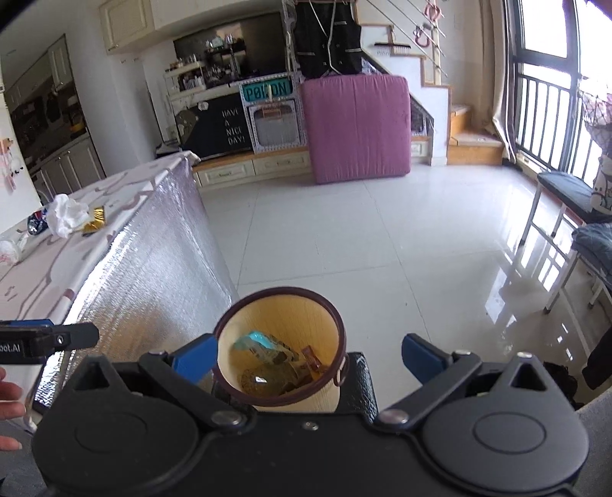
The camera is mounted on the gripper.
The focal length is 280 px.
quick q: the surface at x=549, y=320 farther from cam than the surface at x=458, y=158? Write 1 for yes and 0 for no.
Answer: 0
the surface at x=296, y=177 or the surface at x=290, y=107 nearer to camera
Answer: surface at x=290, y=107
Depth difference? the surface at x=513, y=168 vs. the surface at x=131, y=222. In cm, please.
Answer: 161
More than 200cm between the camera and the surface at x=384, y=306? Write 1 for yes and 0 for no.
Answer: 0
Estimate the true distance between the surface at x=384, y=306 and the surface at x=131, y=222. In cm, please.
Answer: 99
